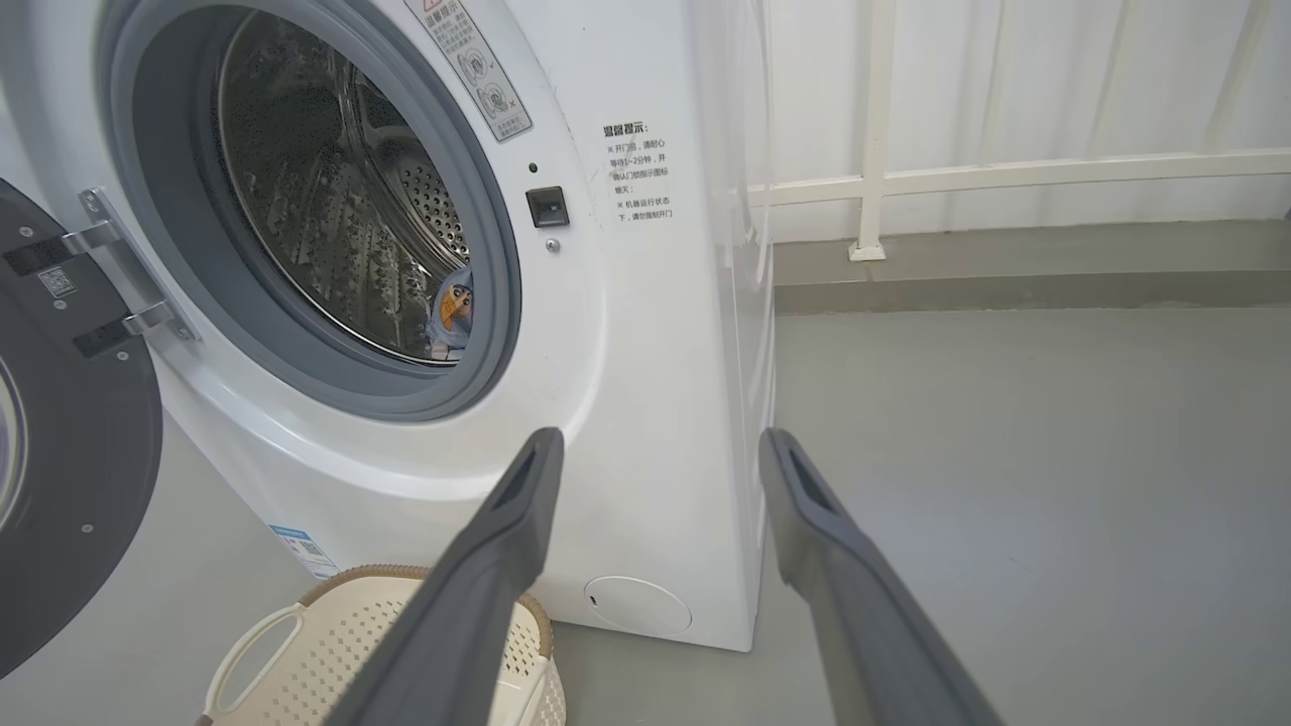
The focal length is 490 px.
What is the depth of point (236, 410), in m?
0.452
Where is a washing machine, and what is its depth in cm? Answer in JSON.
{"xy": [396, 198], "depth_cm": 64.7}
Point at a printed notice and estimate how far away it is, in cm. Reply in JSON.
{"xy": [638, 177], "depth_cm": 23.7}
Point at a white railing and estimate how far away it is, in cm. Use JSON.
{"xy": [1060, 172], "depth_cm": 84.7}
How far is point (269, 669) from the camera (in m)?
0.428
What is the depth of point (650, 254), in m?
0.258
